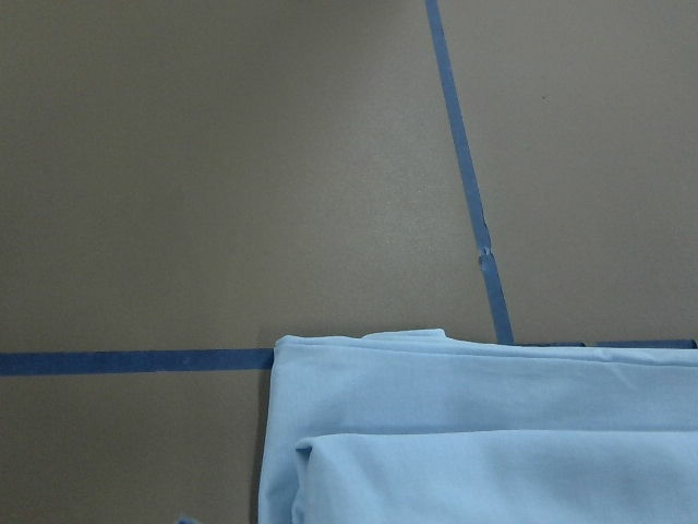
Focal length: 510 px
From this vantage point, how far off is the spot at (443, 76)? Estimated at 0.352 meters.
The spot at (279, 140) from the spot at (440, 471), distance? They're about 0.198 meters apart.
Check which of the spot at (279, 140) and the spot at (204, 385) is farther from the camera. That's the spot at (279, 140).
what is distance of the spot at (206, 43) to the camera Maybe 0.319 meters.
hey which is further back, the spot at (440, 471) or the spot at (247, 192) Probably the spot at (247, 192).
Checking: how far is the spot at (278, 365) from my camera right now? Maybe 0.236 meters.
